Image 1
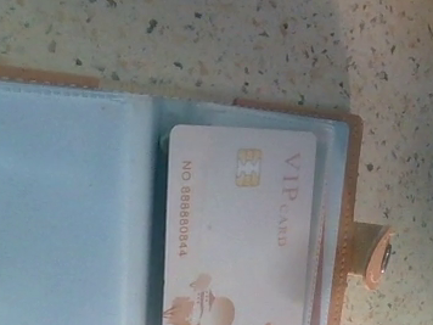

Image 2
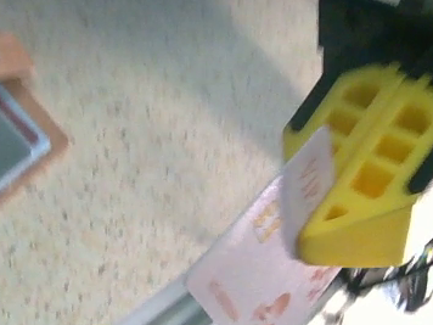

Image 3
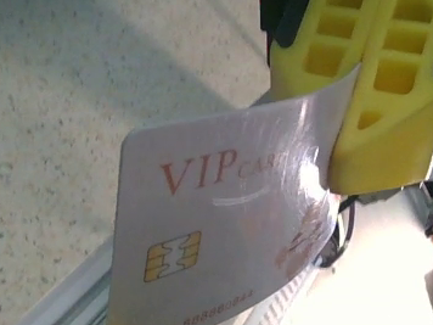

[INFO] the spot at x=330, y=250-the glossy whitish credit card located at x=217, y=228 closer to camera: glossy whitish credit card located at x=217, y=228
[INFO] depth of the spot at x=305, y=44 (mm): 131
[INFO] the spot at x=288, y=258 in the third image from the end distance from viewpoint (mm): 157
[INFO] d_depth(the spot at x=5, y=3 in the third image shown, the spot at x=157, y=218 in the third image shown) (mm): 241
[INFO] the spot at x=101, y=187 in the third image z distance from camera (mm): 330
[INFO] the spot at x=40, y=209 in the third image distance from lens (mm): 296
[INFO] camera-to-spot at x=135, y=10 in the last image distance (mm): 402
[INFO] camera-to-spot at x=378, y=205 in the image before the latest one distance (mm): 131
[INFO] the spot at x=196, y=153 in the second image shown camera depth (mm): 340
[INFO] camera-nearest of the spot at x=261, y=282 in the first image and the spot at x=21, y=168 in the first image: spot at x=21, y=168 in the first image
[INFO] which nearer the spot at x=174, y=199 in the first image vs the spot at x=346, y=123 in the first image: spot at x=174, y=199 in the first image
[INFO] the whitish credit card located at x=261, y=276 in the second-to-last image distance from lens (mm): 130
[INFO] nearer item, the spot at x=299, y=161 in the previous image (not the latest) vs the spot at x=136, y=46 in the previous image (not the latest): spot at x=299, y=161 in the previous image (not the latest)
